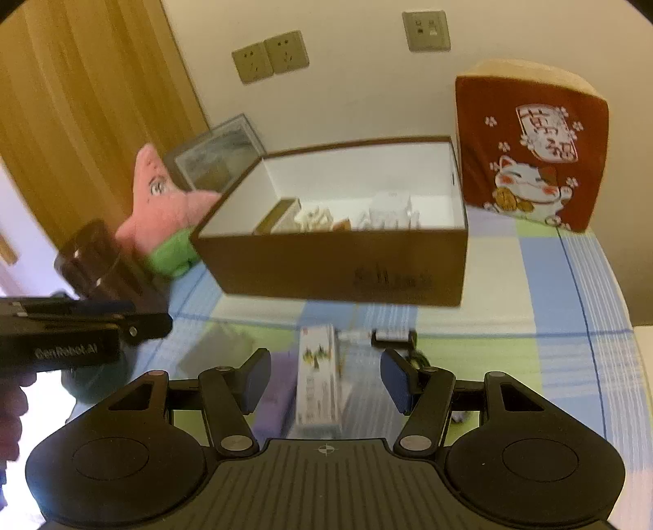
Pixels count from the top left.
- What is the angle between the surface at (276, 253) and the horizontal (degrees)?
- 88°
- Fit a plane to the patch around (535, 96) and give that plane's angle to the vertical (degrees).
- 0°
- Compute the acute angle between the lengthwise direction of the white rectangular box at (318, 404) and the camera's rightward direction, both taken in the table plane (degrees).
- 88°
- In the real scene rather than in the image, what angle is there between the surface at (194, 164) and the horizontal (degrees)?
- 73°
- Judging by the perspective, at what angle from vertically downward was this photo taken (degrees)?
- 49°
